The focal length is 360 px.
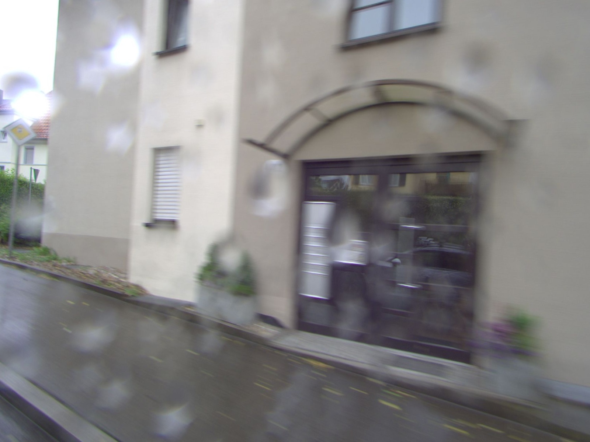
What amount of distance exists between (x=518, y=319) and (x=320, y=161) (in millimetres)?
2708

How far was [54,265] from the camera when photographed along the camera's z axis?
7150 mm

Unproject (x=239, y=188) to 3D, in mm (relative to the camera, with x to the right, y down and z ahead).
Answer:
(-790, -438, 5166)

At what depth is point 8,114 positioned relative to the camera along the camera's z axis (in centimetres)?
2827

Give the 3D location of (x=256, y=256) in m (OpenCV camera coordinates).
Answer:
(-0.53, 0.48, 4.97)

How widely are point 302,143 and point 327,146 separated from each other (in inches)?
12.8

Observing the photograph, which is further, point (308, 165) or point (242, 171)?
point (242, 171)

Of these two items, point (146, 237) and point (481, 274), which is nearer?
point (481, 274)

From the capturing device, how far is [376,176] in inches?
174

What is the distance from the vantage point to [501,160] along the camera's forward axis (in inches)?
146

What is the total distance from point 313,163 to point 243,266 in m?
1.59

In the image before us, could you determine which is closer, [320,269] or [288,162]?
[320,269]

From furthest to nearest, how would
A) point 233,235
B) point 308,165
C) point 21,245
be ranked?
point 21,245 → point 233,235 → point 308,165

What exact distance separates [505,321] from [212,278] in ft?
11.1

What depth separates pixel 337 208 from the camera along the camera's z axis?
4.66m

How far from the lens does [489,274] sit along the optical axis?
3.70 m

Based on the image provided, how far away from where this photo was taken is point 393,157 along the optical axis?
4.24 m

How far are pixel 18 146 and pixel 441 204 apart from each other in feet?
31.5

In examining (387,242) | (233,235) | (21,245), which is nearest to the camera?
(387,242)

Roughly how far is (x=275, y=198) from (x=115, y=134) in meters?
4.28

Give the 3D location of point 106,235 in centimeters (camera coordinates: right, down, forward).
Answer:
(-377, 29, 717)

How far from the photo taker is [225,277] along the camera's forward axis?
16.4 ft

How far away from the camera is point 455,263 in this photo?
9377 mm
